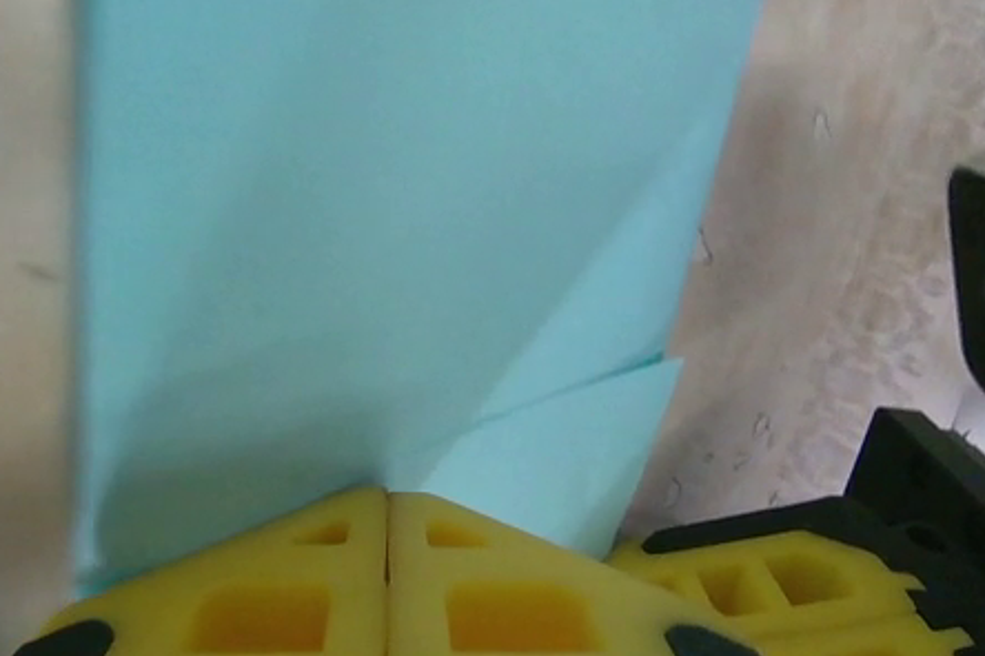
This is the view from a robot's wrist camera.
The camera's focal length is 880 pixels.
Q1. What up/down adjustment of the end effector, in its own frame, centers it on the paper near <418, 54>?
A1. Up by 0.050 m

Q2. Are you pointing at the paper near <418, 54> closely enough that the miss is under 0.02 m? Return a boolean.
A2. False

